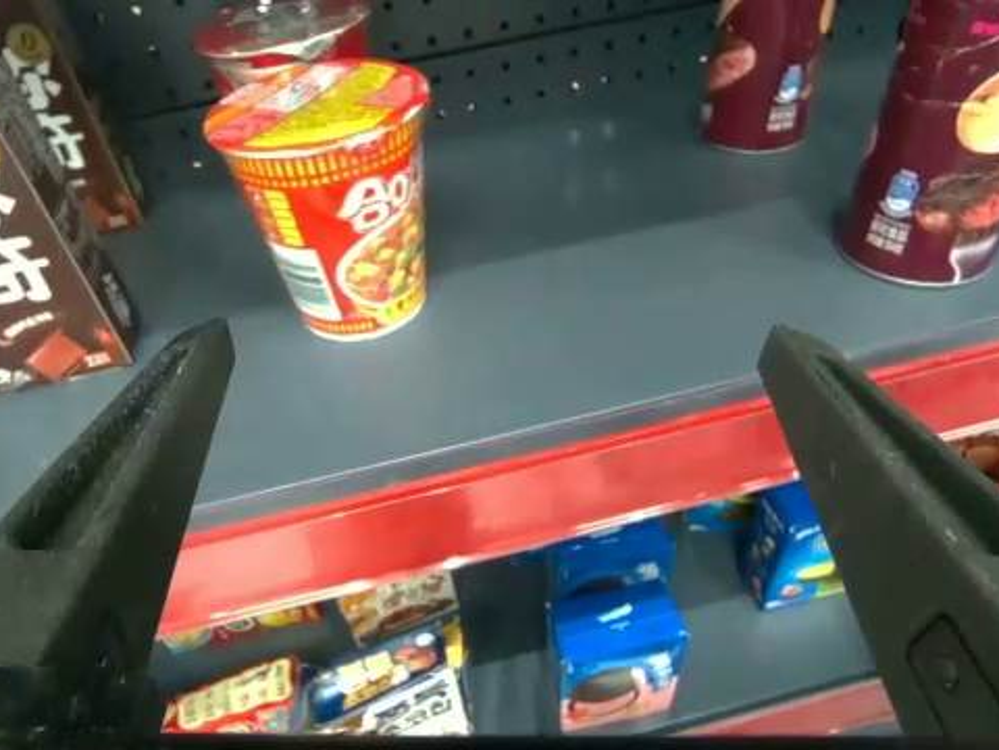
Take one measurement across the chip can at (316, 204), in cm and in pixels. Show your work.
Physical size ~ 12.2 cm
Opposite edges: (316, 63), (316, 332)
Apparent size = 332 - 63 = 269 px
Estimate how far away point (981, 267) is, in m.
0.32
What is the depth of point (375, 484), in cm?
27.5
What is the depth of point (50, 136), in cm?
39.0
